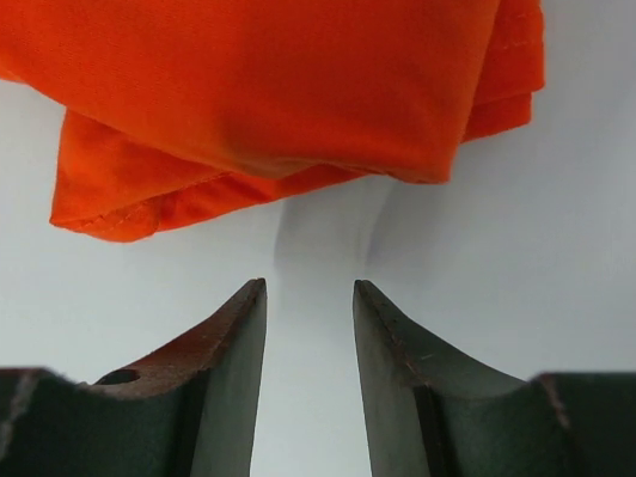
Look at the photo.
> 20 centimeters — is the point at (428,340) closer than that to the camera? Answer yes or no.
yes
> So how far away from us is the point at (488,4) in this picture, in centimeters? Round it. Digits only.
10
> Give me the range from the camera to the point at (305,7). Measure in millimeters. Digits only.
95
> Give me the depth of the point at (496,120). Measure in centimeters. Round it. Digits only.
12
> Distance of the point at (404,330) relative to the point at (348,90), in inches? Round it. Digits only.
2
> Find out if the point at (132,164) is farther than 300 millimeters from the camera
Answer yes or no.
no
